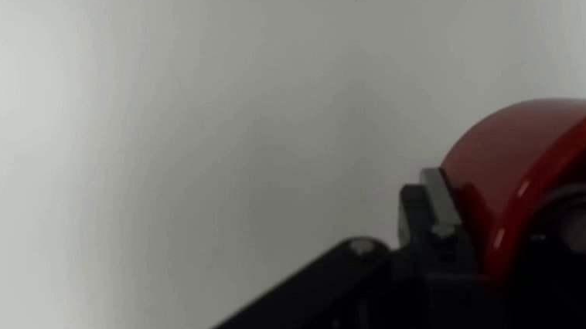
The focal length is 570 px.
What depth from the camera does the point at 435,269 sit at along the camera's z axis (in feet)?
0.36

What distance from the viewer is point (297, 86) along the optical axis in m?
0.26

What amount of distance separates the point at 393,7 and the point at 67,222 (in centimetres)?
17.5

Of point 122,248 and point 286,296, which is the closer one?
point 286,296

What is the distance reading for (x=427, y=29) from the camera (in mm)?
262

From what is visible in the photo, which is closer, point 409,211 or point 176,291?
point 409,211

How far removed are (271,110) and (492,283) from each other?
0.562 ft

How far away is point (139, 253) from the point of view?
0.848ft

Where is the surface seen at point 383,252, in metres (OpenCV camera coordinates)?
(0.020, 0.019, 0.121)

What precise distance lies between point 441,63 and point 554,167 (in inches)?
6.12

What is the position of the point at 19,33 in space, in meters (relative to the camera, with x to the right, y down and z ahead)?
(-0.119, -0.058, 0.260)

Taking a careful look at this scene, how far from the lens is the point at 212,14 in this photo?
26.1 centimetres

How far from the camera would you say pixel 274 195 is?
26.0 centimetres

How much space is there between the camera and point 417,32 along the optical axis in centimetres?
26.2

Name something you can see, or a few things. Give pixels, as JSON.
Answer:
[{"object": "mug", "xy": [509, 137]}]

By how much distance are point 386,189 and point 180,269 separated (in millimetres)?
99

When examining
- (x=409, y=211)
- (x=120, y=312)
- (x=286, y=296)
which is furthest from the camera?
(x=120, y=312)

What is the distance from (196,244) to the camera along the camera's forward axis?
0.850 ft
